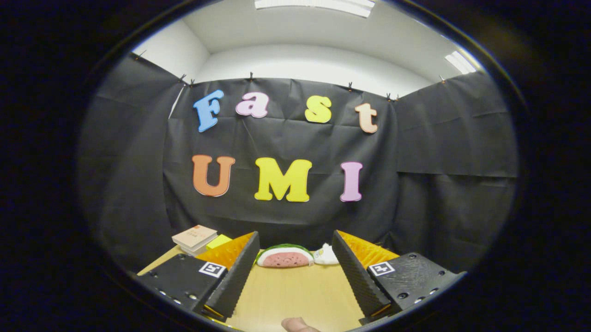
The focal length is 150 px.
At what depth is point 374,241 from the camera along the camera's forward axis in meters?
0.92

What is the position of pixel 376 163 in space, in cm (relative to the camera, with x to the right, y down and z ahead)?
(55.0, -5.6, 97.6)

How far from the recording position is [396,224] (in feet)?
2.87

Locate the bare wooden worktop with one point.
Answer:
(296, 290)

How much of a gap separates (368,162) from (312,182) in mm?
428

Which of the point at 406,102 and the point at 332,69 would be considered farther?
the point at 332,69

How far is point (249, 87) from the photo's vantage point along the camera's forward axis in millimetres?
958

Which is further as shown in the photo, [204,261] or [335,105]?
[335,105]

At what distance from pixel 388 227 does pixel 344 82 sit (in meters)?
1.43

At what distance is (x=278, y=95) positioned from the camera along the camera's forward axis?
0.97m

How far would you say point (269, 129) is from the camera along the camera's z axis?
0.94 meters

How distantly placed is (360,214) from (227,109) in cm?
130.0

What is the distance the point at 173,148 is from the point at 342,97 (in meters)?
1.40

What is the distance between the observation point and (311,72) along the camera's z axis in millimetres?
1035

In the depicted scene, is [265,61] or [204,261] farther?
[265,61]

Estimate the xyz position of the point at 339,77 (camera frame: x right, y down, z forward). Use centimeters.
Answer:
(35.2, -94.6, 105.0)

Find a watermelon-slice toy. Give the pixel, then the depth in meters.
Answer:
(285, 257), 0.599 meters

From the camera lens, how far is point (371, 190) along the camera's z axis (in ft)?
3.17

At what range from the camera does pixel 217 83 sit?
2.980ft
